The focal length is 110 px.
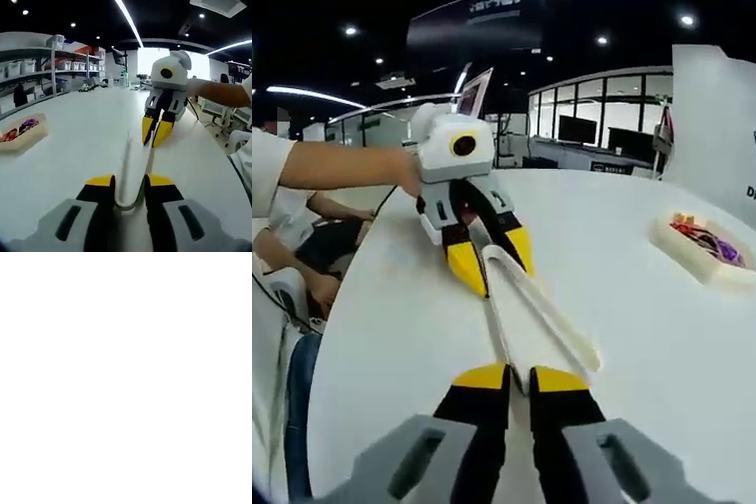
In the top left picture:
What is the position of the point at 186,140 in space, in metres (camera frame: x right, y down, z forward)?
(0.116, 0.027, 0.191)

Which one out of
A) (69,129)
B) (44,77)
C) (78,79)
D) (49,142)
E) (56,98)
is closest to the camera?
(49,142)

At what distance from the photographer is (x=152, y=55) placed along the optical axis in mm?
4656

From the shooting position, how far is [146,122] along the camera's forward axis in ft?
0.633

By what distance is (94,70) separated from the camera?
3534mm

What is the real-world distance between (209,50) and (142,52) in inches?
138.92

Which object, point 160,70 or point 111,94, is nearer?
point 160,70

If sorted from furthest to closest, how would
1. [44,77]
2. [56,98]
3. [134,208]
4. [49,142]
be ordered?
[44,77], [56,98], [49,142], [134,208]

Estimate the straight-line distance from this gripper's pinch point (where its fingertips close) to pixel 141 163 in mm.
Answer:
26

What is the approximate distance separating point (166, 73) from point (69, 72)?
3.227 meters

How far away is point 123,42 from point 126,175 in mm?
5869

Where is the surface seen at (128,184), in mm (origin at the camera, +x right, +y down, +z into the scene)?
(3, 65, 111)

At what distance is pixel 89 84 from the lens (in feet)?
9.407

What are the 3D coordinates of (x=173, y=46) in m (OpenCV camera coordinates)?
(2.292, -3.917, 4.089)

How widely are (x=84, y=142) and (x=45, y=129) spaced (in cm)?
12.5

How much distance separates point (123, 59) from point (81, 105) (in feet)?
6.283

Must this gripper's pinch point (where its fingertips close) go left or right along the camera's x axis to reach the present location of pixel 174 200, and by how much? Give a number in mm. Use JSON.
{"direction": "right", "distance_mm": 33}

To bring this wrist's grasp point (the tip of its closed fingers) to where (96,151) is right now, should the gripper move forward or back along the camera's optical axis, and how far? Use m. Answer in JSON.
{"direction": "forward", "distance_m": 0.046}

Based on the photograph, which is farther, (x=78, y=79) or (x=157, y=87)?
(x=78, y=79)

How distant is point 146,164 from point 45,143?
203 mm

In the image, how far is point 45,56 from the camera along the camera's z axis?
187.0 centimetres

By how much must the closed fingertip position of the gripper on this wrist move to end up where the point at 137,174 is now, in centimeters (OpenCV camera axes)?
(1.3, 0.8, 0.1)

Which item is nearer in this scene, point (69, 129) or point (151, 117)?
point (151, 117)

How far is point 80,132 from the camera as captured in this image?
0.236 meters

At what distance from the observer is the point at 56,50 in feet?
5.634

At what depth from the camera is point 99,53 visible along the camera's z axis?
3957 millimetres

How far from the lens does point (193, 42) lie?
3.217 meters
